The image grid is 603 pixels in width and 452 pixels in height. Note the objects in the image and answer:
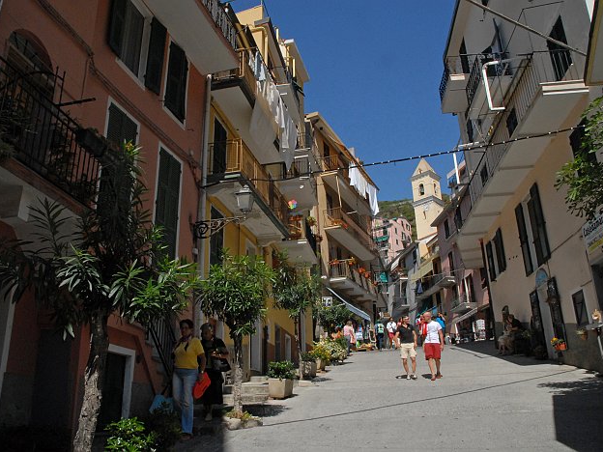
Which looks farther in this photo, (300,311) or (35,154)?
(300,311)

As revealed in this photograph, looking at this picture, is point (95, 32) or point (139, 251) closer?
point (139, 251)

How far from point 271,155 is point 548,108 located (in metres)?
9.61

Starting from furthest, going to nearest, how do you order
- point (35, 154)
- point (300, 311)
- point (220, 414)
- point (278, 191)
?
point (278, 191)
point (300, 311)
point (220, 414)
point (35, 154)

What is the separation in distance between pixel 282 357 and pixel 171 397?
35.7ft

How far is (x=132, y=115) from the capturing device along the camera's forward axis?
11.3 meters

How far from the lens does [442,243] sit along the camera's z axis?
4584cm

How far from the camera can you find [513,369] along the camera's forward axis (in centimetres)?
1474

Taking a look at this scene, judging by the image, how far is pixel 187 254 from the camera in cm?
1303

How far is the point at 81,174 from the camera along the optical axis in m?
8.27

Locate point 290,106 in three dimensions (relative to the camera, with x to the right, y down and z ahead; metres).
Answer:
(-0.48, -5.17, 23.27)

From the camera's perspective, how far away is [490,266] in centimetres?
2330

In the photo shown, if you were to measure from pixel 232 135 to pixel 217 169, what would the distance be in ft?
6.96

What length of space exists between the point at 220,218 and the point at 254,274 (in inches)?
159

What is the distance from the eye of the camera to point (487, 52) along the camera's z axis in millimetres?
20454

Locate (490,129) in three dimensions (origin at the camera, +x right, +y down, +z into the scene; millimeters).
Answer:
(6438, -3277, 18313)

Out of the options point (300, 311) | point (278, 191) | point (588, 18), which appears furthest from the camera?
point (278, 191)

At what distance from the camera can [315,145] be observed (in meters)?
32.3

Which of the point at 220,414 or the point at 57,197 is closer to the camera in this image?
the point at 57,197

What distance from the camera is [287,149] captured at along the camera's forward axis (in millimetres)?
18391

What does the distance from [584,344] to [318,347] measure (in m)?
9.55

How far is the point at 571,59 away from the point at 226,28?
359 inches

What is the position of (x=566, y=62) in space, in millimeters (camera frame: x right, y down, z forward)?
(6726, -4154, 13626)
